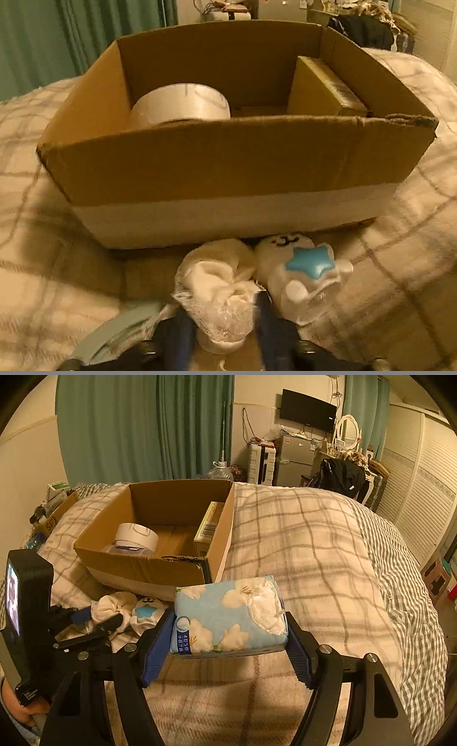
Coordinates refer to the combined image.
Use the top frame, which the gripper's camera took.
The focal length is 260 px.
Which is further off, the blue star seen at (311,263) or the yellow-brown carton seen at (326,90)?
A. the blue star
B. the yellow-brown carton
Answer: B. the yellow-brown carton
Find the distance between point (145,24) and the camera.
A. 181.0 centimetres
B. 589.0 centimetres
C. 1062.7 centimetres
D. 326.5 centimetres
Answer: A. 181.0 centimetres
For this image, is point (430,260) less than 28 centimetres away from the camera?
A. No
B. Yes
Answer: B. Yes
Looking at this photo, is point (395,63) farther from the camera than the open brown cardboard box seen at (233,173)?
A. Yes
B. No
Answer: A. Yes
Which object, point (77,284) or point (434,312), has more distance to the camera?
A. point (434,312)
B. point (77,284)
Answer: B. point (77,284)
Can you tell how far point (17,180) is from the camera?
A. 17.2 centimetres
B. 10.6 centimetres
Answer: A. 17.2 centimetres
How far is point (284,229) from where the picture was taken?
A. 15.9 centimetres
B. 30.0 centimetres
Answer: A. 15.9 centimetres
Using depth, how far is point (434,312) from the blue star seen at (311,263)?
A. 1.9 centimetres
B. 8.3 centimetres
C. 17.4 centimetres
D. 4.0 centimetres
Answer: B. 8.3 centimetres
